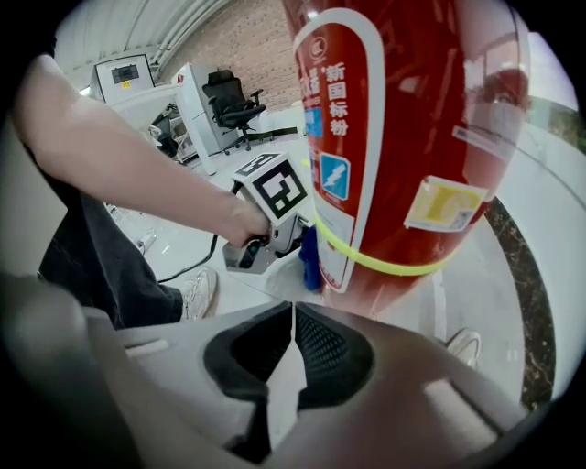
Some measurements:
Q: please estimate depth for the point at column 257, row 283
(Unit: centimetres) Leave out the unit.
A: 30.3
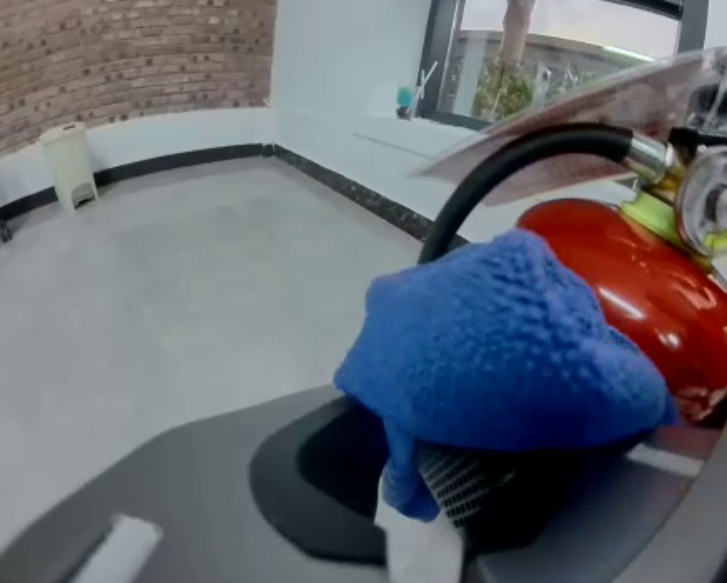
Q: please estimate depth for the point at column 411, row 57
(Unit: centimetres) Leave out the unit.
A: 72.4
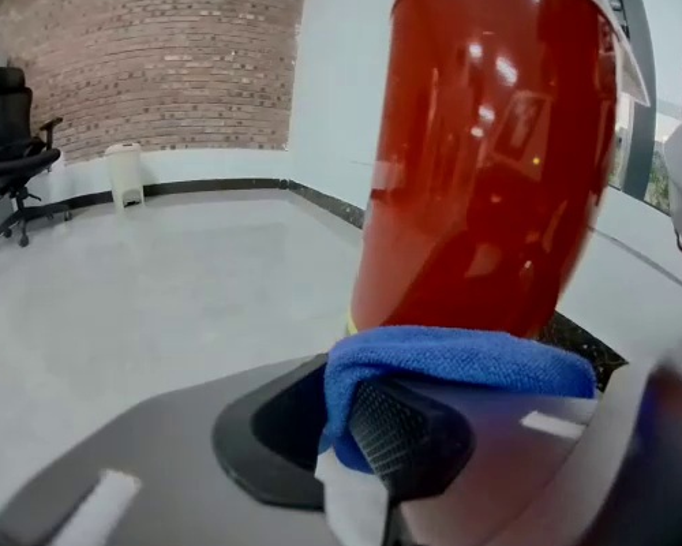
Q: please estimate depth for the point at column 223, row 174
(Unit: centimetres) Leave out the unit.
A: 141.6
